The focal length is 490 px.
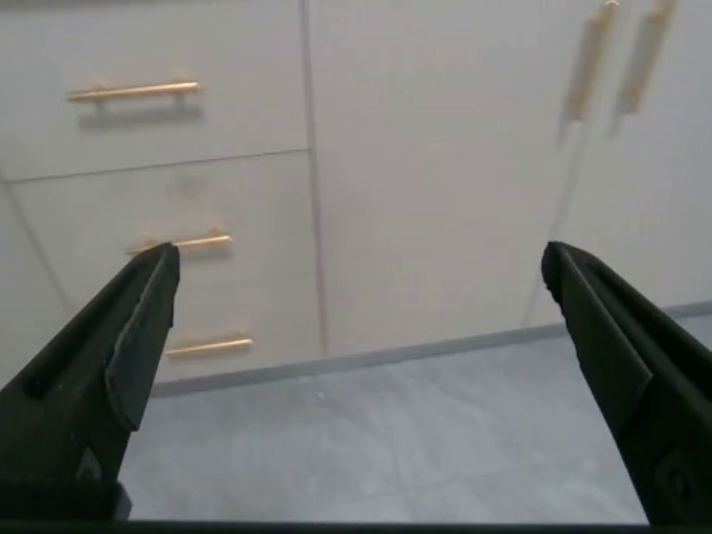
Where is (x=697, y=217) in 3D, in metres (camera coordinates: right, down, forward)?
(0.660, -0.096, 0.968)

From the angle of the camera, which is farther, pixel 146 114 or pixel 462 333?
pixel 462 333

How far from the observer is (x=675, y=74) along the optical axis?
73.3 centimetres

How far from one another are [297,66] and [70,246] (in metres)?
0.429

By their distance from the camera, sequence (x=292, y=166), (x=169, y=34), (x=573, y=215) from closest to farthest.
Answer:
(x=169, y=34) → (x=292, y=166) → (x=573, y=215)

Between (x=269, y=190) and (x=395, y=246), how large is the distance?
0.248m

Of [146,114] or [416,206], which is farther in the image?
[416,206]

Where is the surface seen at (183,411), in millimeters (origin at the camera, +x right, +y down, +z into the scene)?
(-362, 303, 995)

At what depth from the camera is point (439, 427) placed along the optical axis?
38.65 inches

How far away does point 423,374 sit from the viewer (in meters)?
1.069

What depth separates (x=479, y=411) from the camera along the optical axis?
39.70 inches

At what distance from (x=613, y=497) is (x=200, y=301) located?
815 mm

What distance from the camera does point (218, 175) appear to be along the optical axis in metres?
0.678

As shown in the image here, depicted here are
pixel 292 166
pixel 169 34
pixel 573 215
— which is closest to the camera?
pixel 169 34

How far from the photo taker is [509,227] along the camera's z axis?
2.881 feet

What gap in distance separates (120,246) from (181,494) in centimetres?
47.9

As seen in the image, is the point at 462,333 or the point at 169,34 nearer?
the point at 169,34

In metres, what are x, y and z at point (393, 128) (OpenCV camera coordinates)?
(0.053, -0.197, 0.691)

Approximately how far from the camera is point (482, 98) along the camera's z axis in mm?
692

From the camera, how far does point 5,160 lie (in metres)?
0.597

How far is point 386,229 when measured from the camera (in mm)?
810

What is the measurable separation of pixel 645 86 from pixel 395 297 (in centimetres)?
51.8

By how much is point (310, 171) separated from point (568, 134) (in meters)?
0.408
